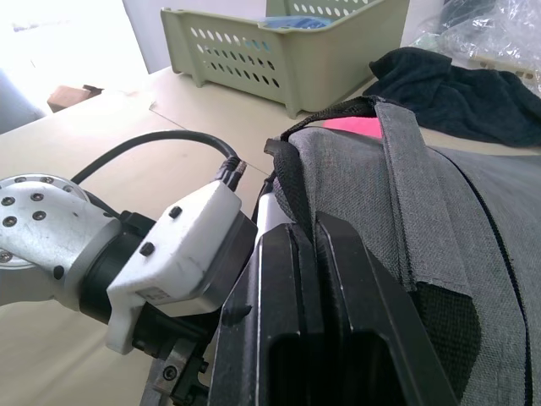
Depth estimate for the surface at (92, 283), please. Give it in millimeters. Use a full sentence.
Answer: The surface at (92, 283) is at a depth of 158 millimeters.
Is the surface at (293, 254) nearer the camera than the surface at (527, 79) is? True or false?
Answer: True
Compute the depth difference, the surface at (412, 221) minus the surface at (319, 294). Give it in millimeters. Use a full sentence.
Answer: In this image, the surface at (412, 221) is behind the surface at (319, 294) by roughly 37 millimeters.
300 millimeters — is the surface at (24, 385) closer than that to the camera? True or false?
Answer: True
Estimate depth: the surface at (239, 54). Give it in millimeters. Use a full sentence.
Answer: In camera coordinates, the surface at (239, 54) has a depth of 440 millimeters.
What's the distance between the surface at (239, 54) and the surface at (24, 385)? Give it in millimeters. Use a full sentence.
Answer: The 3D distance between the surface at (239, 54) and the surface at (24, 385) comes to 407 millimeters.
